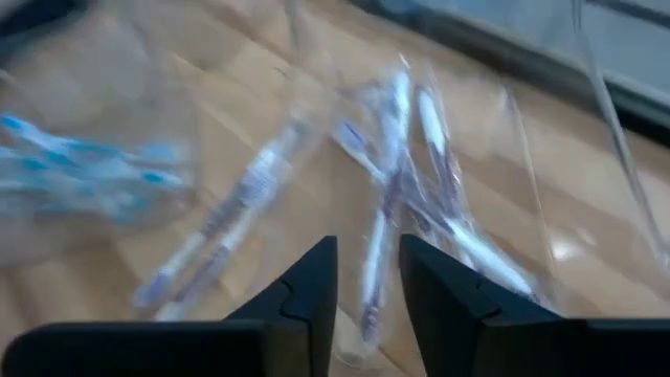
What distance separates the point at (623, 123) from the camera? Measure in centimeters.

Somewhere near 24.3 centimeters.

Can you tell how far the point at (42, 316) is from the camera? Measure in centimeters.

It's 25.9 centimeters away.

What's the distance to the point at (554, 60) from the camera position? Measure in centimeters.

26.3 centimeters, roughly.

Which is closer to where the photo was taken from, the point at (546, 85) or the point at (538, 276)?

It looks like the point at (538, 276) is nearer.

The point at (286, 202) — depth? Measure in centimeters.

Around 26.3 centimeters.

